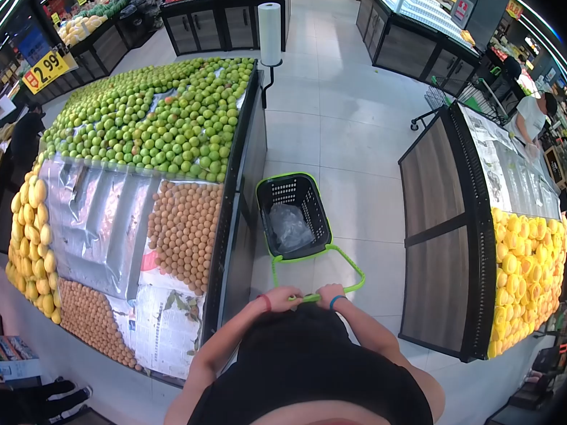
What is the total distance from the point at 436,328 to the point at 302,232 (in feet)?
3.832

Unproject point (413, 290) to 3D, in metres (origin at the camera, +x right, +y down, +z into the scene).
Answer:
(1.031, 0.597, 1.468)

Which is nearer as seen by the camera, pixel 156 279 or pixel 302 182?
pixel 156 279

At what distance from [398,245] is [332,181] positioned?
2.604 ft

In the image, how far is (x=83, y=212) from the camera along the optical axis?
567mm

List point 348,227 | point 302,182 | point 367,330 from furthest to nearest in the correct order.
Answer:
point 348,227
point 302,182
point 367,330

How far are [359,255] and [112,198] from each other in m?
1.689

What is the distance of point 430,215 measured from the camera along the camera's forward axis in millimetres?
1375

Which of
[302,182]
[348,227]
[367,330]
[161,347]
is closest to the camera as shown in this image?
[367,330]

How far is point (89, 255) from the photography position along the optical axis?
0.560 m

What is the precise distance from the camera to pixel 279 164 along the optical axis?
1878 millimetres

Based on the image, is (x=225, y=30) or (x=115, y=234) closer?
(x=115, y=234)

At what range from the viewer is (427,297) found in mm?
1252

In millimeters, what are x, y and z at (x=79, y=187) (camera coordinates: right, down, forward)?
(-756, -100, 573)

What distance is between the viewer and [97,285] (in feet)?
1.904

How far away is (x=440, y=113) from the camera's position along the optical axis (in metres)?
1.242

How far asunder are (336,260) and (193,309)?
1.244m

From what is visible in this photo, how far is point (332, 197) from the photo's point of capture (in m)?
1.832

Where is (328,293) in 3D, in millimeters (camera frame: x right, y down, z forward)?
(158, 273, 719)

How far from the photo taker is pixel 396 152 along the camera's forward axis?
2031 mm

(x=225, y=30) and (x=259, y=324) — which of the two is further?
(x=225, y=30)

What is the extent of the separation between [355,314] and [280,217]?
1.022m

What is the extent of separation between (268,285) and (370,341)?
3.748 ft
